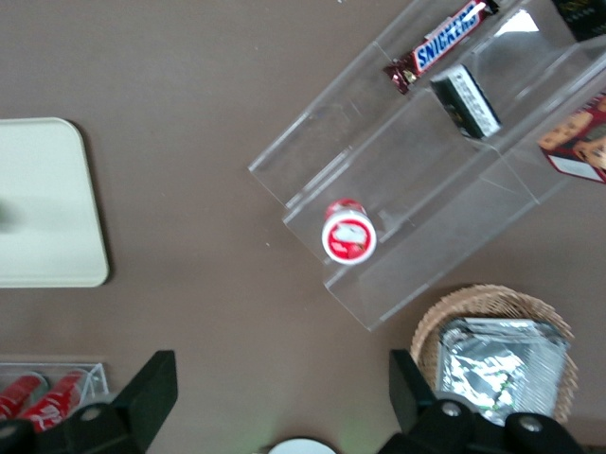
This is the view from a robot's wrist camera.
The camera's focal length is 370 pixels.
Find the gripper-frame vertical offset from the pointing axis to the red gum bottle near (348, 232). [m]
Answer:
Up by 0.020 metres
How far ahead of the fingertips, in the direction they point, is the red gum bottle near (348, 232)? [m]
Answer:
Around 0.224 metres
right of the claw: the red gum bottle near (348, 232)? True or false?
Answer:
True
